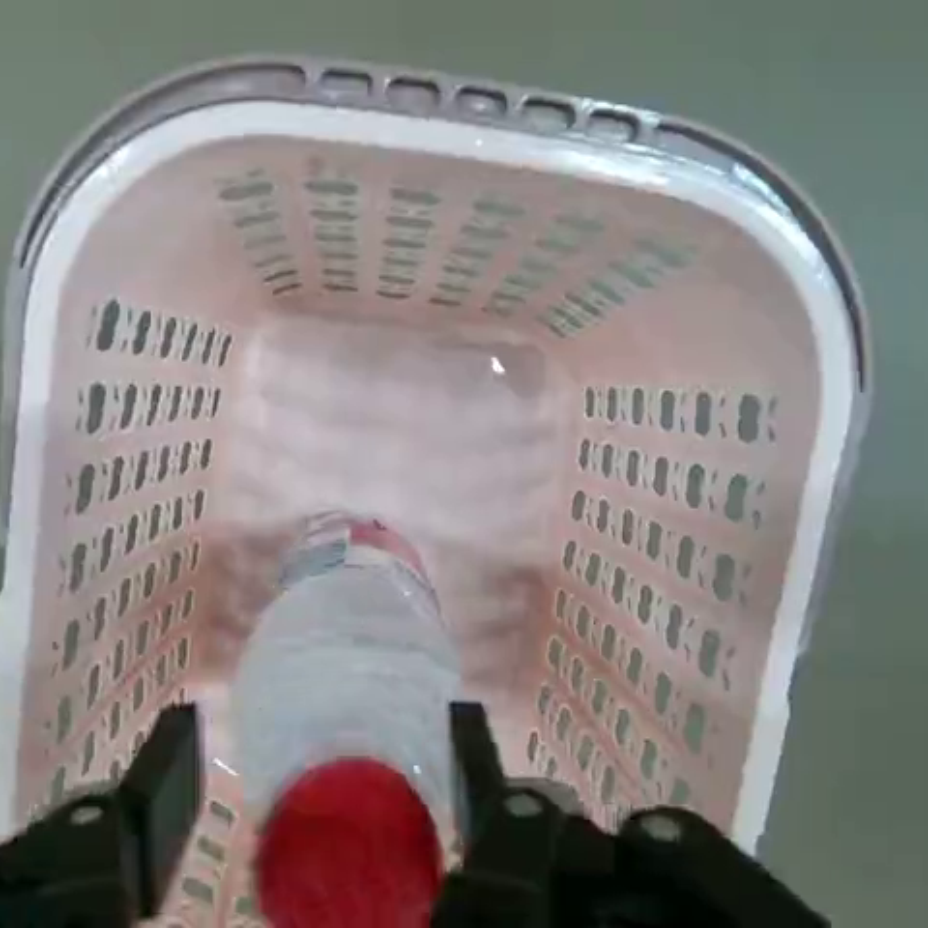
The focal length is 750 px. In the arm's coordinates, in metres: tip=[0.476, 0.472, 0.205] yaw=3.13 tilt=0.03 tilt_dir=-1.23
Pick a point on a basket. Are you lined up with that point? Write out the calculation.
Basket: pixel (542, 329)
Going straight down, the gripper lands at: (328, 729)
Offset right in the picture ≈ 0.080 m
Offset up in the picture ≈ 0.097 m
Picture right, in the arm's axes = (cos(yaw), sin(yaw)) = (cos(3.13), sin(3.13)) = (-1.000, 0.012)
Picture up, in the arm's axes = (-sin(yaw), cos(yaw)) = (-0.012, -1.000)
Move = offset right * picture right + offset up * picture up = 0.080 * (-1.000, 0.012) + 0.097 * (-0.012, -1.000) = (-0.081, -0.096) m
New position = tip + move = (0.476, 0.472) + (-0.081, -0.096) = (0.395, 0.376) m
Distance to move = sqrt((-0.081)^2 + (-0.096)^2) = 0.126 m
Lined up (within 0.02 m)? 0.126 >= 0.02, so no
